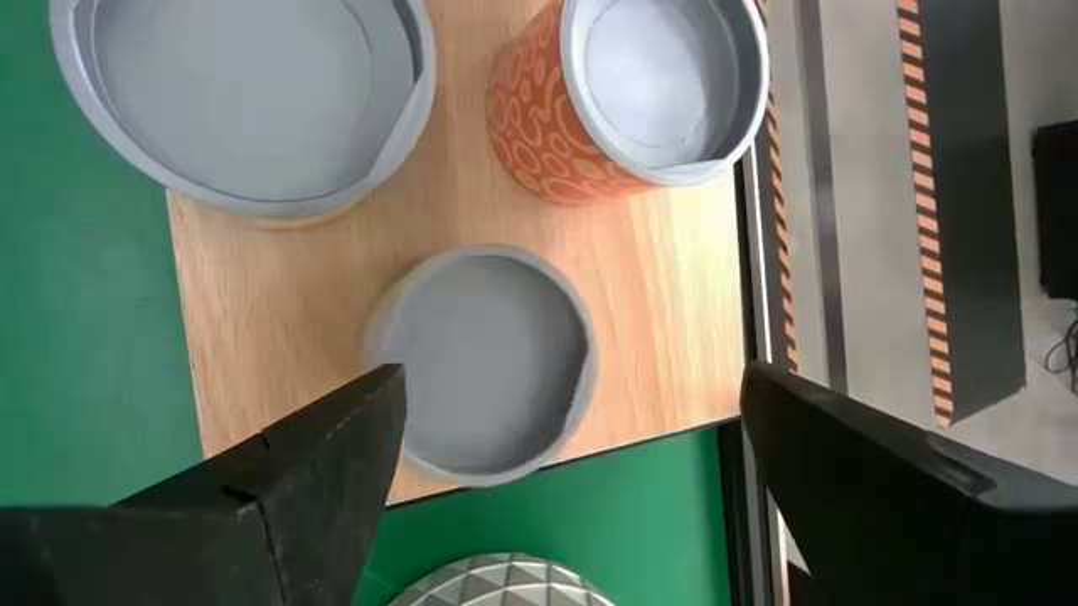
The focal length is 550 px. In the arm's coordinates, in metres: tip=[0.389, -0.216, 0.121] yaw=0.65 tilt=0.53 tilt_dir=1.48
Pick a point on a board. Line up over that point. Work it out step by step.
Board: at (676, 337)
Spot straight below the gripper: (509, 370)
Error right in the image ≈ 0.078 m
Error up in the image ≈ 0.007 m
Image right, in the arm's axes = (cos(yaw), sin(yaw)) = (cos(0.65), sin(0.65)) = (0.796, 0.605)
Image up, in the arm's axes = (-sin(yaw), cos(yaw)) = (-0.605, 0.796)
Move = error right * image right + error up * image up = 0.078 * (0.796, 0.605) + 0.007 * (-0.605, 0.796) = (0.058, 0.053) m
Target = tip + move = (0.389, -0.216) + (0.058, 0.053) = (0.447, -0.163) m
Length of the move = sqrt(0.058^2 + 0.053^2) = 0.079 m
Lined up before moving (within 0.02 m)? 0.079 >= 0.02, so no
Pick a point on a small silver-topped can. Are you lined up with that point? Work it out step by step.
Small silver-topped can: at (489, 379)
Spot straight below the gripper: (509, 370)
Error right in the image ≈ -0.005 m
Error up in the image ≈ -0.002 m
Image right, in the arm's axes = (cos(yaw), sin(yaw)) = (cos(0.65), sin(0.65)) = (0.796, 0.605)
Image up, in the arm's axes = (-sin(yaw), cos(yaw)) = (-0.605, 0.796)
Move = error right * image right + error up * image up = -0.005 * (0.796, 0.605) + (-0.002) * (-0.605, 0.796) = (-0.003, -0.005) m
Target = tip + move = (0.389, -0.216) + (-0.003, -0.005) = (0.386, -0.221) m
Length of the move = sqrt((-0.003)^2 + (-0.005)^2) = 0.006 m
Lined up (within 0.02 m)? 0.006 < 0.02, so yes
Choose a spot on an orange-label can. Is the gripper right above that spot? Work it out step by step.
Orange-label can: at (627, 93)
Spot straight below the gripper: (509, 370)
Error right in the image ≈ 0.021 m
Error up in the image ≈ 0.071 m
Image right, in the arm's axes = (cos(yaw), sin(yaw)) = (cos(0.65), sin(0.65)) = (0.796, 0.605)
Image up, in the arm's axes = (-sin(yaw), cos(yaw)) = (-0.605, 0.796)
Move = error right * image right + error up * image up = 0.021 * (0.796, 0.605) + 0.071 * (-0.605, 0.796) = (-0.026, 0.069) m
Target = tip + move = (0.389, -0.216) + (-0.026, 0.069) = (0.363, -0.147) m
Length of the move = sqrt((-0.026)^2 + 0.069^2) = 0.074 m
Lined up (within 0.02 m)? 0.074 >= 0.02, so no
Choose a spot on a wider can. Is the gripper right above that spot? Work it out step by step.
Wider can: at (253, 93)
Spot straight below the gripper: (509, 370)
Error right in the image ≈ -0.062 m
Error up in the image ≈ 0.059 m
Image right, in the arm's axes = (cos(yaw), sin(yaw)) = (cos(0.65), sin(0.65)) = (0.796, 0.605)
Image up, in the arm's axes = (-sin(yaw), cos(yaw)) = (-0.605, 0.796)
Move = error right * image right + error up * image up = -0.062 * (0.796, 0.605) + 0.059 * (-0.605, 0.796) = (-0.085, 0.009) m
Target = tip + move = (0.389, -0.216) + (-0.085, 0.009) = (0.304, -0.207) m
Length of the move = sqrt((-0.085)^2 + 0.009^2) = 0.085 m
Lined up (within 0.02 m)? 0.085 >= 0.02, so no
